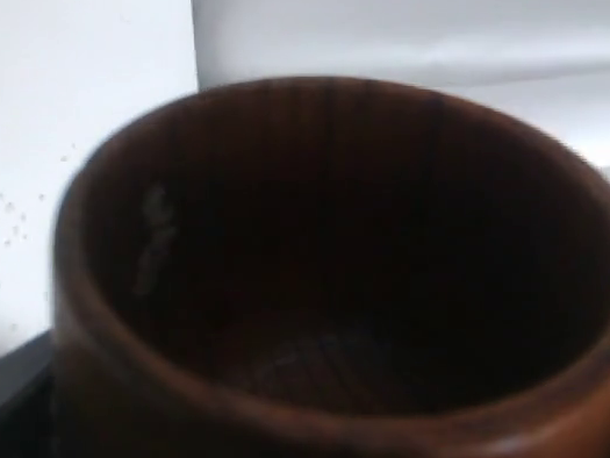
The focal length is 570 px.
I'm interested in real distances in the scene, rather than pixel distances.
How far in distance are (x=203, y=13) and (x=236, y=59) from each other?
51 millimetres

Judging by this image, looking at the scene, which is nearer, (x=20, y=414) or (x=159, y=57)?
(x=20, y=414)

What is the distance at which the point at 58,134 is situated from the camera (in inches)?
13.92

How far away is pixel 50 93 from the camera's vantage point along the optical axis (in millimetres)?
350

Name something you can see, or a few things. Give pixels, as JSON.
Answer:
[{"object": "wooden cup", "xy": [341, 288]}]

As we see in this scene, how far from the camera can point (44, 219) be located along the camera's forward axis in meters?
0.344

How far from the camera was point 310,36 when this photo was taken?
0.437m

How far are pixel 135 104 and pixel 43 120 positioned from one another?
0.076 m

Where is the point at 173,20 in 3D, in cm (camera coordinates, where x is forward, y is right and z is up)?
(44.8, -10.4, 16.5)

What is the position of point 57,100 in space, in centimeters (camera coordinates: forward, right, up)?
(35.4, -15.2, 7.9)

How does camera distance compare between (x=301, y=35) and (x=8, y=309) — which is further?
(x=301, y=35)

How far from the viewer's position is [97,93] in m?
0.380

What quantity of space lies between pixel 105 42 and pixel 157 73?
4.9 cm

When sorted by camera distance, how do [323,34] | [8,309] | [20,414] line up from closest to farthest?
[20,414]
[8,309]
[323,34]

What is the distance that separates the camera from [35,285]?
13.24 inches

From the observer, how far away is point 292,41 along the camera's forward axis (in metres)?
0.446

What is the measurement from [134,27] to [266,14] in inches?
4.14

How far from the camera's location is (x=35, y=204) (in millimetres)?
339
